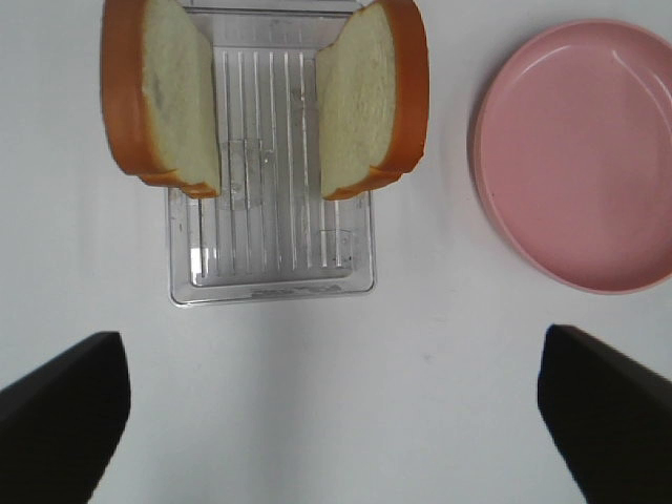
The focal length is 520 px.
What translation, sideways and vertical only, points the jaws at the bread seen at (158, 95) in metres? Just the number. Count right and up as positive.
[-0.083, +0.044]
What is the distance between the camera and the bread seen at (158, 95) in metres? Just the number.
0.252
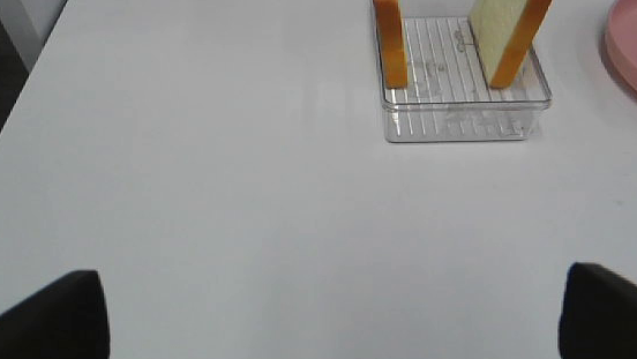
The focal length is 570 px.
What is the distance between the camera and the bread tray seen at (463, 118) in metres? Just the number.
0.454
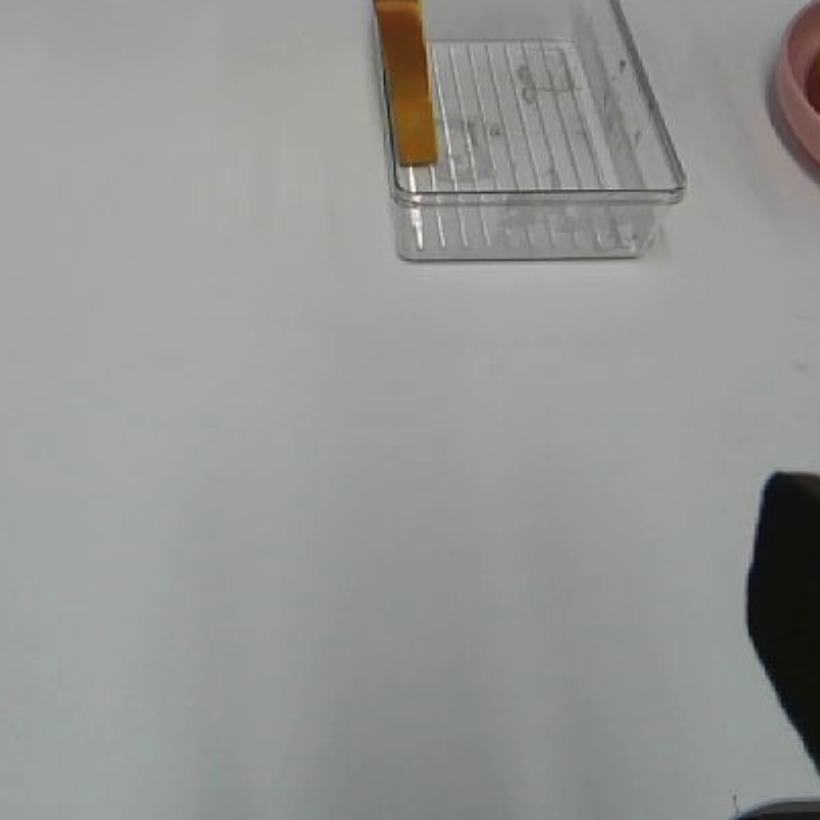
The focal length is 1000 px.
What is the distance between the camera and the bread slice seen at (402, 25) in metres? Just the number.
0.459
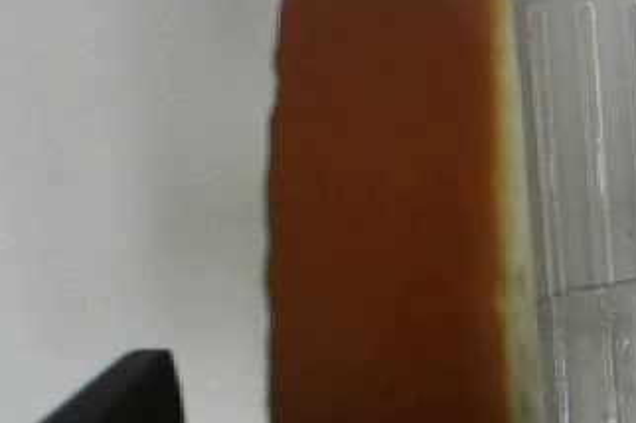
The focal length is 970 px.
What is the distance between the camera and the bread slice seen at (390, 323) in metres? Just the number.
0.077
